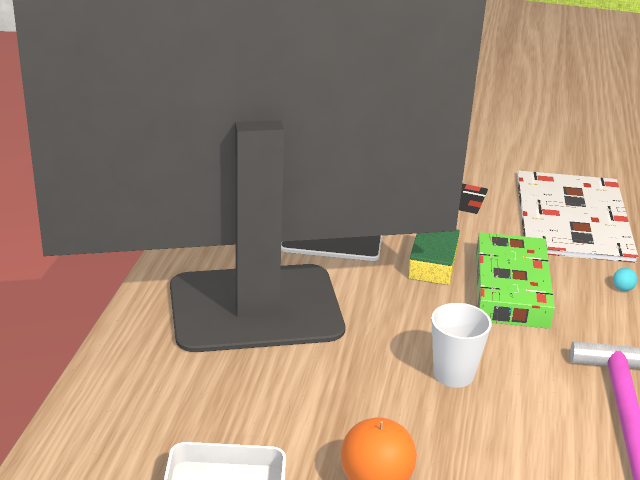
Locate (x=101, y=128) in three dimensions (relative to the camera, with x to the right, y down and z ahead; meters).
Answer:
(-0.254, -0.129, 1.213)

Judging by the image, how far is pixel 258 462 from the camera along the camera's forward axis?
1.15 m

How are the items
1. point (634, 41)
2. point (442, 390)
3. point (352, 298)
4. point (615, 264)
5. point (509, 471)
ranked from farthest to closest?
1. point (634, 41)
2. point (615, 264)
3. point (352, 298)
4. point (442, 390)
5. point (509, 471)

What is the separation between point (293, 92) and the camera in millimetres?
1232

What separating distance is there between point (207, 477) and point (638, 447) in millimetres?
479

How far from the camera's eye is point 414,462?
1.10m

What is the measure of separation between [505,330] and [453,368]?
6.01 inches

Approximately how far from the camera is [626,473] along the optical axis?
1165mm

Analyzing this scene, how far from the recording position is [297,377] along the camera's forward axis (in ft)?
4.20

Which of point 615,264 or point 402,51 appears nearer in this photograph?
point 402,51

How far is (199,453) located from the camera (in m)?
1.14

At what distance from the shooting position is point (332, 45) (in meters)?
1.21

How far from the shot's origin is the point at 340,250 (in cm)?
151.1

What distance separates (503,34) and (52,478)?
5.003 ft

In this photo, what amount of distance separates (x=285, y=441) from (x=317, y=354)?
0.534ft

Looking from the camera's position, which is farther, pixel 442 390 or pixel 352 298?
pixel 352 298

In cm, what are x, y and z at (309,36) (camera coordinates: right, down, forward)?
(-1.2, -23.3, 119.7)
